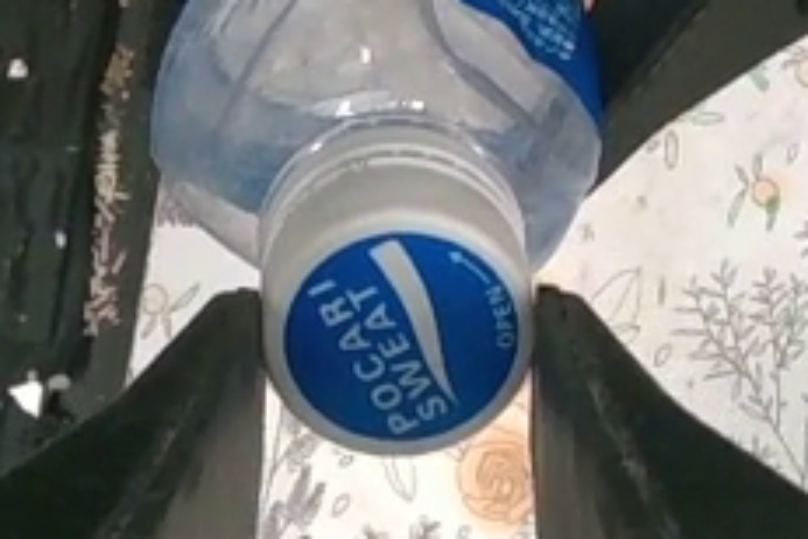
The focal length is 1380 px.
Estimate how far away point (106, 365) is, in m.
0.409
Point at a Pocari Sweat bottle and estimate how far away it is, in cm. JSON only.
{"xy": [379, 85], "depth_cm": 18.3}
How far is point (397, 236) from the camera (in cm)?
14.1
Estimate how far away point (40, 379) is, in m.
0.408
